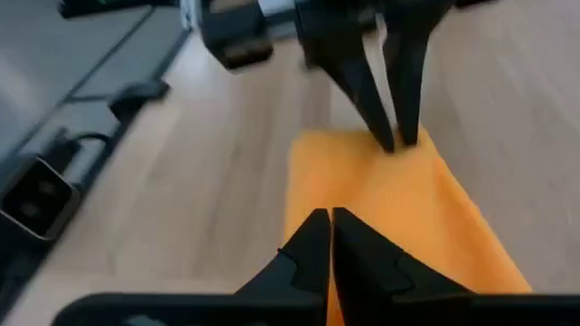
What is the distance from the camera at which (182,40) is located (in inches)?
17.17

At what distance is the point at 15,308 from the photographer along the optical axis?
0.21 m

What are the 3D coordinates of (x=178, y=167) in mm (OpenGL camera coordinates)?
(-86, -3, -267)

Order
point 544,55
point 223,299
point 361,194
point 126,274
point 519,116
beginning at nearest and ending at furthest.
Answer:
point 223,299 → point 361,194 → point 126,274 → point 519,116 → point 544,55

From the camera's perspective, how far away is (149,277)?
0.668 feet

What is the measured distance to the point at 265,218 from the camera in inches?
8.57

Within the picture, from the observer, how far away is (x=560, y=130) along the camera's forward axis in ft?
0.73

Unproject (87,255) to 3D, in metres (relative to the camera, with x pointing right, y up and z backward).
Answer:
(-0.131, -0.060, -0.224)

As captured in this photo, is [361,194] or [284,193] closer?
[361,194]

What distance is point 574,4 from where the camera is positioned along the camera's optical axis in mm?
322

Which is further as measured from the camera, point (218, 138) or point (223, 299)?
point (218, 138)

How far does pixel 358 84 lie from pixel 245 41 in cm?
6.6

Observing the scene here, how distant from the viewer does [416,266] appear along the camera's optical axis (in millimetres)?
67

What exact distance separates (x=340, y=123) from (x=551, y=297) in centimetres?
23.6

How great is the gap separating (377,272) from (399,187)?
0.12m

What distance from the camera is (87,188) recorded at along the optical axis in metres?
0.27

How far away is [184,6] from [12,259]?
36.3 cm

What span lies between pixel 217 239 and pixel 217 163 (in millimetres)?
69

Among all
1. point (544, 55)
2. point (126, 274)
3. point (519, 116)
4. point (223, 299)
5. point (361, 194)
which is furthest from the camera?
point (544, 55)

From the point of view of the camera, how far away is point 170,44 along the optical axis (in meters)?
0.43

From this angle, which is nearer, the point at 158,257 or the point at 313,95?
the point at 158,257

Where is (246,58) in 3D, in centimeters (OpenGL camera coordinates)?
(-2.7, 6.5, -21.5)

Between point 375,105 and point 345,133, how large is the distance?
36 mm
